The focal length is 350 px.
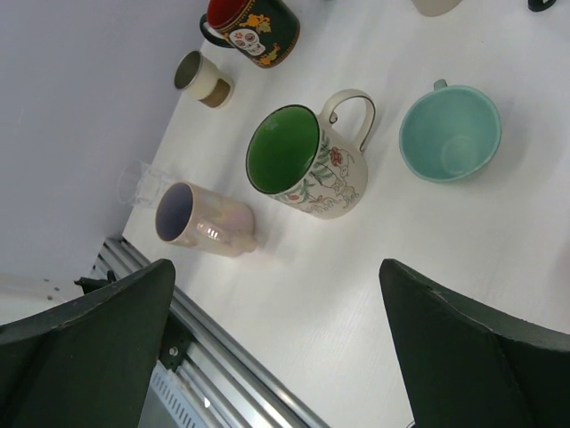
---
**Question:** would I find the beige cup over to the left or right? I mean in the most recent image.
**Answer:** left

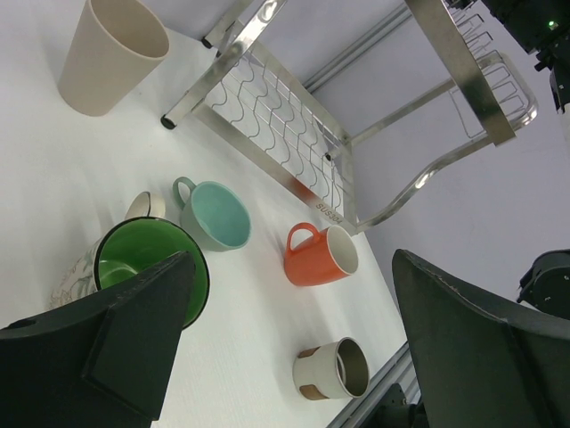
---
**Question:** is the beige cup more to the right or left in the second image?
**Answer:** left

